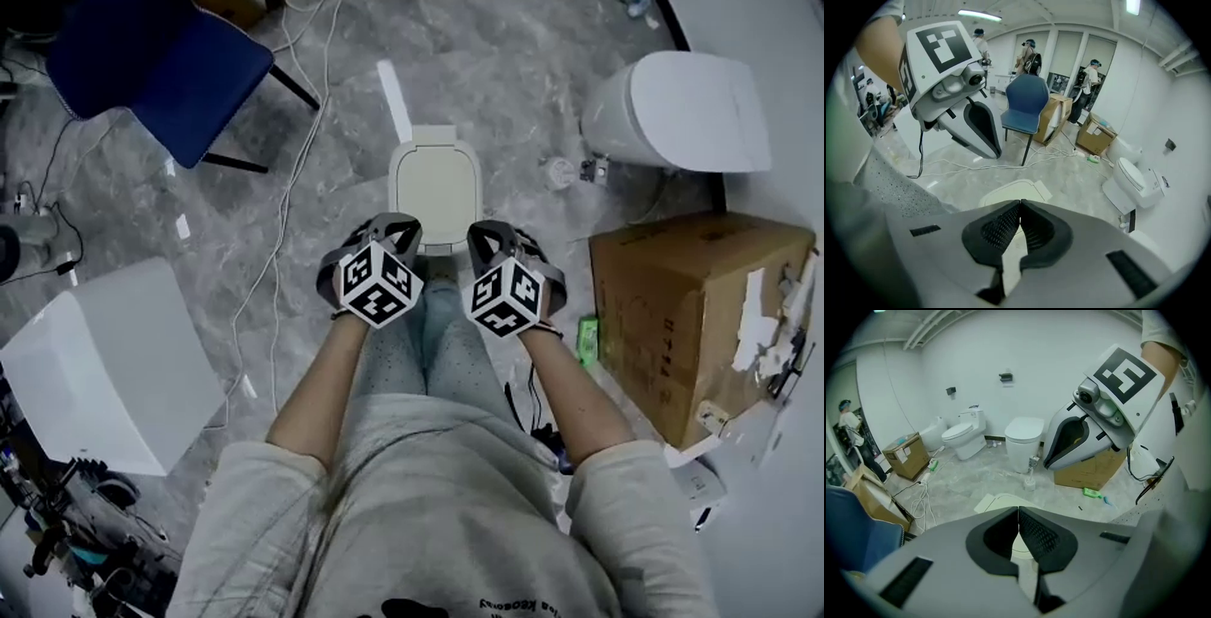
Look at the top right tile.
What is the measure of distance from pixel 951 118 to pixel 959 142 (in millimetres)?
33

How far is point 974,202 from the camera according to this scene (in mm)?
701

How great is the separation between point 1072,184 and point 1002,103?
2.896m

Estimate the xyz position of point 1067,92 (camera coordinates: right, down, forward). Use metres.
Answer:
(1.376, -1.844, 2.186)

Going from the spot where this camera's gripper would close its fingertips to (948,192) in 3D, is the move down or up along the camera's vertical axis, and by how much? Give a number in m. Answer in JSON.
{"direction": "down", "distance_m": 0.293}

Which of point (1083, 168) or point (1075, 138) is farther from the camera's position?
point (1075, 138)

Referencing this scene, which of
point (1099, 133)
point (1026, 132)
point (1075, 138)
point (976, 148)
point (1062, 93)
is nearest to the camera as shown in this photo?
point (976, 148)

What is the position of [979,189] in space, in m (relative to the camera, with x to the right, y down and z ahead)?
(-0.382, 0.313, 0.784)

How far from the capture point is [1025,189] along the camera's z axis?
425 millimetres

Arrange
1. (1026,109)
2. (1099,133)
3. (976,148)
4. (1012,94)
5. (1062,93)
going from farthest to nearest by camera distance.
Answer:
(1062,93) → (1099,133) → (1026,109) → (1012,94) → (976,148)

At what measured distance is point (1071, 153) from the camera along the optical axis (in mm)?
1341

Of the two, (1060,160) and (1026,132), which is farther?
(1060,160)

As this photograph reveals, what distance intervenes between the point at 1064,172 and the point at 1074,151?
0.510 metres

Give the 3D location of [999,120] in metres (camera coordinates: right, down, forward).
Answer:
(-0.038, -0.063, 0.158)

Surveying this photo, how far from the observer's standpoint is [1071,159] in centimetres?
125.7

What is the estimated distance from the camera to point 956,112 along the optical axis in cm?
9.8

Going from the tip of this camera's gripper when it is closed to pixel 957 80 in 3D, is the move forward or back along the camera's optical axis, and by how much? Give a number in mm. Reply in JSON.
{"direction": "back", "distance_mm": 24}

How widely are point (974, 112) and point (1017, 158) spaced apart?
982 millimetres

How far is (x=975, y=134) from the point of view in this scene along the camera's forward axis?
4.66 inches

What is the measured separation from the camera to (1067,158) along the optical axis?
4.105 feet

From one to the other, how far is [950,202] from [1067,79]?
142.88 inches

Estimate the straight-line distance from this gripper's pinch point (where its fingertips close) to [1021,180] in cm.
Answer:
35.3

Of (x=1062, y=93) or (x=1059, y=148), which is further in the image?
(x=1062, y=93)

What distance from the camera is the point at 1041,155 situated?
1196 millimetres

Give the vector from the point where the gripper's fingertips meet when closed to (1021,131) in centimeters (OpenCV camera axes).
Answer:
(2.0, -25.6, 65.0)

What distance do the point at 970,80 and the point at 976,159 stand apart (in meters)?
1.022

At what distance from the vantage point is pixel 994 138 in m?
0.161
